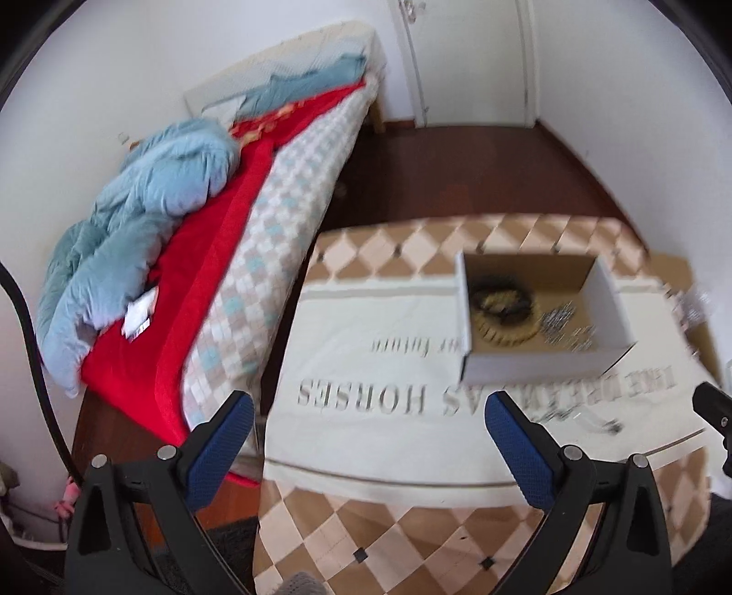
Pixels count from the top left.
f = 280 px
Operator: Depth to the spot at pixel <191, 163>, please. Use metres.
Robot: ~0.485 metres.
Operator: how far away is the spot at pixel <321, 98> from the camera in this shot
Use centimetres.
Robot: ~109.1 centimetres.
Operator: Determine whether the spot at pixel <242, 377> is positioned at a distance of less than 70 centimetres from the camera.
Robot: Yes.
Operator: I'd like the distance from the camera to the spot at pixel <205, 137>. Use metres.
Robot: ~0.527 metres.
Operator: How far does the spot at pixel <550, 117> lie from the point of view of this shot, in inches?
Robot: ~50.1 inches.
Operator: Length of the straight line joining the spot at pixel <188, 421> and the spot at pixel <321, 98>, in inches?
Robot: ~56.6 inches.
